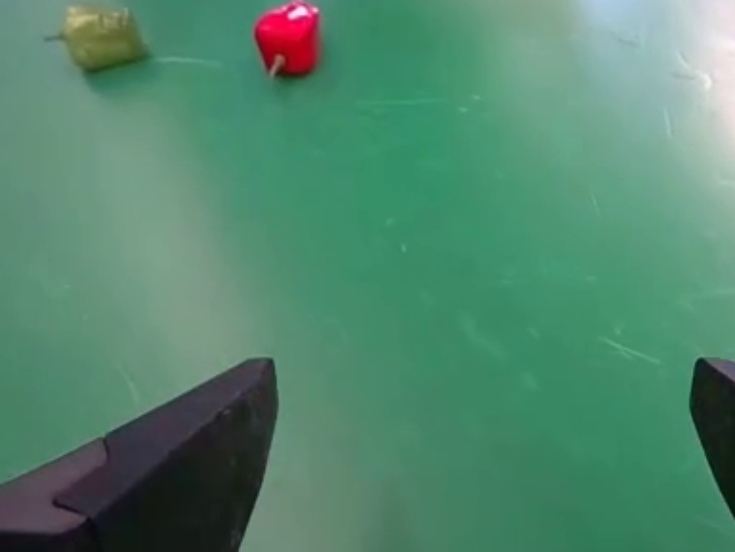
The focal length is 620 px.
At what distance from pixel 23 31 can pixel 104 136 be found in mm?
114

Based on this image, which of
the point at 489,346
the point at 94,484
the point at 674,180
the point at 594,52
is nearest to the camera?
the point at 94,484

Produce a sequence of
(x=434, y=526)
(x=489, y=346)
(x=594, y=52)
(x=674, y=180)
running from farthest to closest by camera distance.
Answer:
(x=594, y=52), (x=674, y=180), (x=489, y=346), (x=434, y=526)

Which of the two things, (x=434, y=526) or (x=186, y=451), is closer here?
(x=186, y=451)

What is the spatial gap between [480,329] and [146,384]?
0.111 meters

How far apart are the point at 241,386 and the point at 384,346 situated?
11.9cm

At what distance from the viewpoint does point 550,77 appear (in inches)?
11.22

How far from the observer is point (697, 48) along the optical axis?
287 millimetres

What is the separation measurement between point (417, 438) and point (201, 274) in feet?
0.339

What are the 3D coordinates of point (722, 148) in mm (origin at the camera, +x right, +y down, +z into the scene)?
(149, -54, 246)

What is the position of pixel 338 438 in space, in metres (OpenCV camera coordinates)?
(-0.008, 0.050, 0.193)

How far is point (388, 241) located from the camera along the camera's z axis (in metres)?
0.237

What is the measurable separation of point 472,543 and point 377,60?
227mm

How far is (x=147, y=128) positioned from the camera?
294 millimetres

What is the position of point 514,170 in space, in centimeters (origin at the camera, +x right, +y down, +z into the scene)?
(6.1, -4.3, 25.2)

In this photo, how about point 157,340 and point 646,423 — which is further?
point 157,340

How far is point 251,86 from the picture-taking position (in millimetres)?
305

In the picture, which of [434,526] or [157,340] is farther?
[157,340]

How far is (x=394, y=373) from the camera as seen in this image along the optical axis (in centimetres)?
20.3

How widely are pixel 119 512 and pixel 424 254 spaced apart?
0.176 meters

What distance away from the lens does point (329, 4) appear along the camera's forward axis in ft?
1.122

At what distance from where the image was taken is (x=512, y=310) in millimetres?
212

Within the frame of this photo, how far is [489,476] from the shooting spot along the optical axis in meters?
0.179
